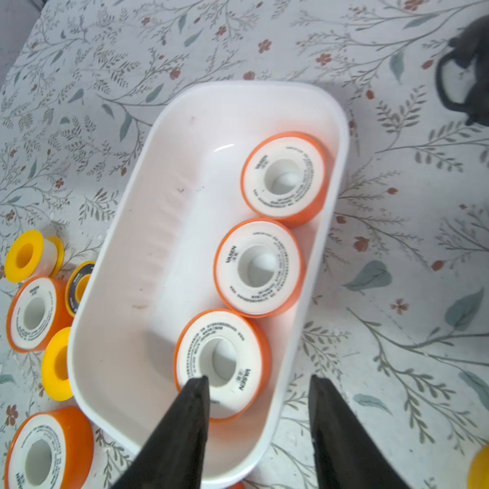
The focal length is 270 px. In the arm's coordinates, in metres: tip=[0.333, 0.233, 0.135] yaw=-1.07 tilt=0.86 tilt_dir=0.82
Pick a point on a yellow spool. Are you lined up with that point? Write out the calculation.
Yellow spool: at (55, 381)
Spot straight below the gripper: (294, 378)
Offset right in the picture ~ -0.229 m
Offset up in the picture ~ -0.016 m
Picture right, in the arm's axes = (cos(yaw), sin(yaw)) = (cos(-1.07), sin(-1.07)) = (0.480, -0.877)
Picture up, in the arm's axes = (-sin(yaw), cos(yaw)) = (0.877, 0.480)
Move = offset right * picture right + offset up * picture up = -0.229 * (0.480, -0.877) + (-0.016) * (0.877, 0.480) = (-0.124, 0.193) m
Goal = tip + move = (0.333, 0.233) + (-0.124, 0.193) = (0.209, 0.426) m
Distance to move = sqrt((-0.124)**2 + 0.193**2) = 0.229 m
Lined up (within 0.02 m)? 0.229 >= 0.02, so no
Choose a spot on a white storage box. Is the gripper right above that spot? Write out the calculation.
White storage box: at (180, 208)
Spot straight below the gripper: (294, 378)
Offset right in the picture ~ -0.120 m
Offset up in the picture ~ 0.132 m
Picture right, in the arm's axes = (cos(yaw), sin(yaw)) = (cos(-1.07), sin(-1.07)) = (0.480, -0.877)
Picture up, in the arm's axes = (-sin(yaw), cos(yaw)) = (0.877, 0.480)
Move = offset right * picture right + offset up * picture up = -0.120 * (0.480, -0.877) + 0.132 * (0.877, 0.480) = (0.058, 0.169) m
Goal = tip + move = (0.333, 0.233) + (0.058, 0.169) = (0.391, 0.402) m
Distance to move = sqrt(0.058**2 + 0.169**2) = 0.179 m
Lined up (within 0.02 m)? 0.179 >= 0.02, so no
